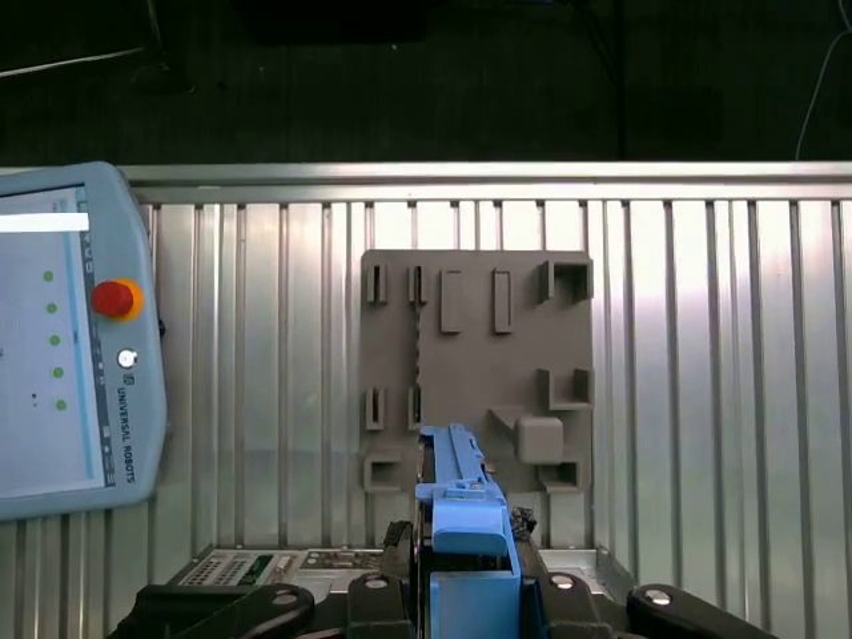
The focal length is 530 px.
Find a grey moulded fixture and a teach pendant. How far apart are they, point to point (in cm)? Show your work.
Grey moulded fixture: pixel (474, 346), depth ≈ 47.1 cm
Teach pendant: pixel (67, 346), depth ≈ 44.5 cm
Difference across the image ≈ 35.0 cm
Depth difference = 47.1 - 44.5 = 2.6 cm
Total distance = sqrt(difference across the image^2 + depth difference^2) = sqrt(35.0^2 + 2.6^2) = 35.1 cm
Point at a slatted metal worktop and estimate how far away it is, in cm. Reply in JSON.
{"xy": [719, 374], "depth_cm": 48.1}
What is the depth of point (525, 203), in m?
0.49
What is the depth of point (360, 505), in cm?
47.3
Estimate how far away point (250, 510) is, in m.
0.47
